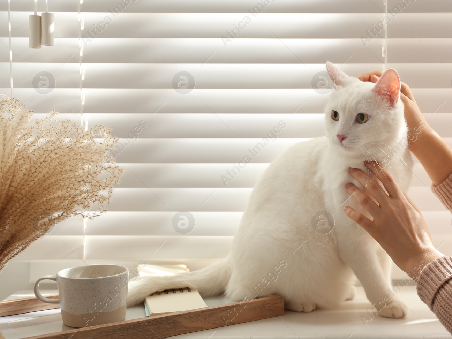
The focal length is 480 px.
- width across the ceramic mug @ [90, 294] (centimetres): 7.7
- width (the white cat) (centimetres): 28.1
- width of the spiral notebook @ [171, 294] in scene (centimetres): 9.5
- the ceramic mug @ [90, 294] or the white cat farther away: white cat
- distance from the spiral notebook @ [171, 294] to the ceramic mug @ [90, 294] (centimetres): 12.6
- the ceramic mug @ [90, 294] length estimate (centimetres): 11.5
